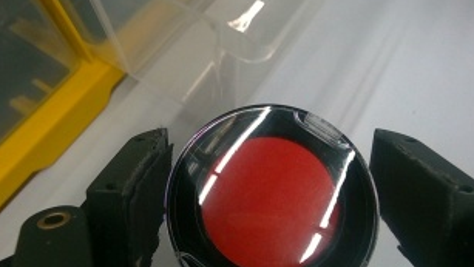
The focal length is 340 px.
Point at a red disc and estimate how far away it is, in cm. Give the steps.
Pixel: (266, 193)
Opposite edges: (222, 158), (318, 254)
Size in pixels = √((318 - 222)² + (254 - 158)²) = 136 px
Actual size ≈ 3.3 cm
Depth = focal length × actual size / size in pixels = 340 × 3.3 / 136 = 8.2 cm
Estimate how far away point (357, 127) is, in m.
0.205
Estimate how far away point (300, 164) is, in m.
0.086
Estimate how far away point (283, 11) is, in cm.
25.2
